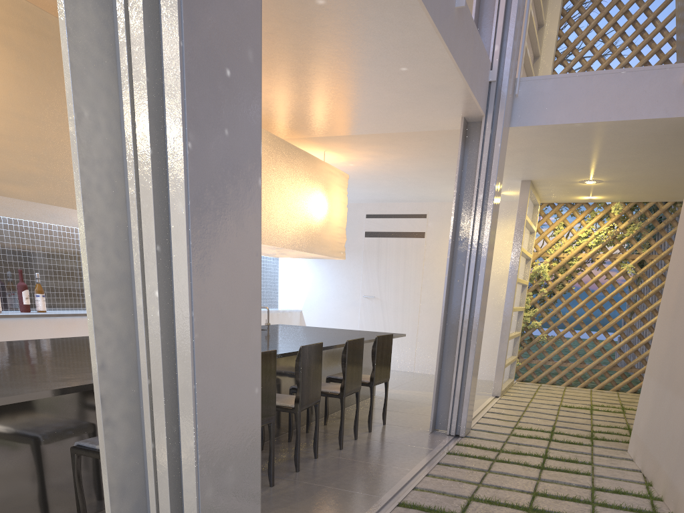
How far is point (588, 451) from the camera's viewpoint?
85.6 inches

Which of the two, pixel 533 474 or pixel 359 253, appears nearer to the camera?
pixel 533 474

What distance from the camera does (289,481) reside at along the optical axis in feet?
5.32

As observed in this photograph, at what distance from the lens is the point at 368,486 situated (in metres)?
1.60

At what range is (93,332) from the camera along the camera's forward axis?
696mm

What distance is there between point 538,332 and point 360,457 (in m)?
10.7

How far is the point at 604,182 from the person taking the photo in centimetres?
346

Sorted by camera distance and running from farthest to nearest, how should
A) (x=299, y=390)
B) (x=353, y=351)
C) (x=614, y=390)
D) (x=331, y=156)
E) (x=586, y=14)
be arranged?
1. (x=586, y=14)
2. (x=614, y=390)
3. (x=331, y=156)
4. (x=353, y=351)
5. (x=299, y=390)

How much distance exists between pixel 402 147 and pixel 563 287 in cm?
192

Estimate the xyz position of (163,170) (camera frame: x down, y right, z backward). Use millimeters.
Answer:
(-85, -194, -679)

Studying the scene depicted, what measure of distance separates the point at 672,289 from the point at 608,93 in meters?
0.76

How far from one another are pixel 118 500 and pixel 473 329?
1847 mm

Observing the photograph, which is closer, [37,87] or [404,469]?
[37,87]

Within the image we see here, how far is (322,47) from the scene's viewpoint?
6.20 ft

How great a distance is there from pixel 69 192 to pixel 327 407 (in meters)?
1.31

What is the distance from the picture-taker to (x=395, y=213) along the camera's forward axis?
4547 millimetres

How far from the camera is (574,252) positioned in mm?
4155

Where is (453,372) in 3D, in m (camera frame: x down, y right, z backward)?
(0.48, 0.49, -2.42)

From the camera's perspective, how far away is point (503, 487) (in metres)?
1.67

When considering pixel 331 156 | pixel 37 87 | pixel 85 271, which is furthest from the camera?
pixel 331 156

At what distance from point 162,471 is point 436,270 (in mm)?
3855

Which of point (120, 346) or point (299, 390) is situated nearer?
point (120, 346)

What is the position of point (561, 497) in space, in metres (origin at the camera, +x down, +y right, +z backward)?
(0.71, 0.69, -1.58)
